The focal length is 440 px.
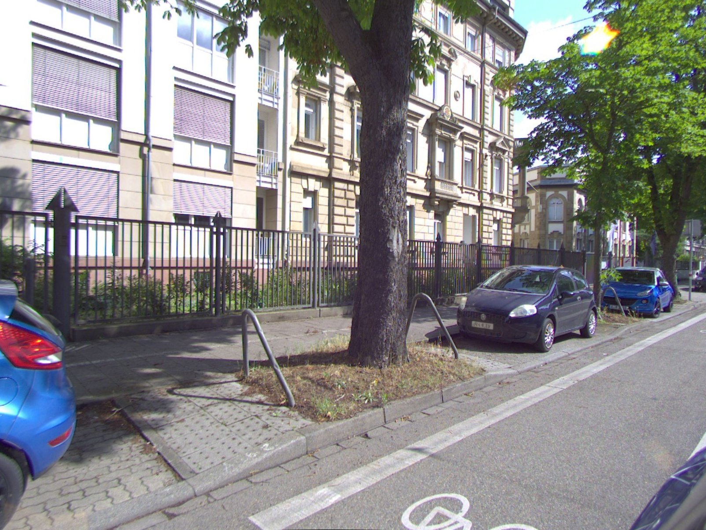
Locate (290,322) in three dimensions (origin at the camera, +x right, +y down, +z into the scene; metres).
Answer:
(-1.33, 1.17, 9.24)

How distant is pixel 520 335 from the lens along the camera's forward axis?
7.67m

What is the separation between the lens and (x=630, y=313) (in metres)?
14.1

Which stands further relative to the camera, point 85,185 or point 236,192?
point 236,192

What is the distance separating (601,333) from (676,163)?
10800 millimetres

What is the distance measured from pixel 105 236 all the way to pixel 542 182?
3575 centimetres

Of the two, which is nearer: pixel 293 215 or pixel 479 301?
pixel 479 301

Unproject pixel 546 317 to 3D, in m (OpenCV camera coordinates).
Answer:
(3.36, 0.88, 7.84)

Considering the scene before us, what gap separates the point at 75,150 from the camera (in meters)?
11.8

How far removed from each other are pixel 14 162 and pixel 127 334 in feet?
23.1

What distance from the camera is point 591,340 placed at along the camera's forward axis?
9100 mm

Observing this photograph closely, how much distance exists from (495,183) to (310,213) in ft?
50.0

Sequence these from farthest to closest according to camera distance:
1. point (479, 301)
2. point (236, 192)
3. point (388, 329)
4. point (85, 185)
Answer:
point (236, 192), point (85, 185), point (388, 329), point (479, 301)

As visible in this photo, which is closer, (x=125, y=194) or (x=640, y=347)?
(x=640, y=347)

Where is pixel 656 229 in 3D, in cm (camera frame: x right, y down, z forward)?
(1256, -144, 1876)

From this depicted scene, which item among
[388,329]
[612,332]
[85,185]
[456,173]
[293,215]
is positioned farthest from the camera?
[456,173]

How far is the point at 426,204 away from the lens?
919 inches

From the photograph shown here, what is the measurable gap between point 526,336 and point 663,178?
19507 mm

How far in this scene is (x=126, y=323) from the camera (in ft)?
24.3

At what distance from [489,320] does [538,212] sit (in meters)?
34.9

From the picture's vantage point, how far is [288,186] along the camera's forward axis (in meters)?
17.0

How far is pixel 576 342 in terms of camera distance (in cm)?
877

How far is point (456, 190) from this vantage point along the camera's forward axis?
24.7 meters
